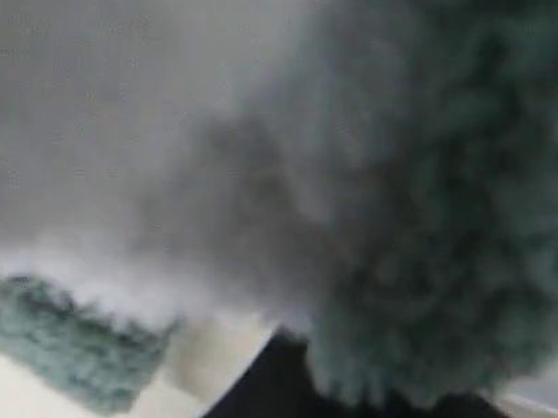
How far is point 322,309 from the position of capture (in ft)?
0.277

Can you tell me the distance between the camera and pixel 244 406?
0.080 m

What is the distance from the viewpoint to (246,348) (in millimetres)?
175

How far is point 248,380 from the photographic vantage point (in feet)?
0.287

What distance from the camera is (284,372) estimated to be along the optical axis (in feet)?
0.291

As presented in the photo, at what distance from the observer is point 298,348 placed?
0.093m

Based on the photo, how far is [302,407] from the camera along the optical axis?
0.262 ft

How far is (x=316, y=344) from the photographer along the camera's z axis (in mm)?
86
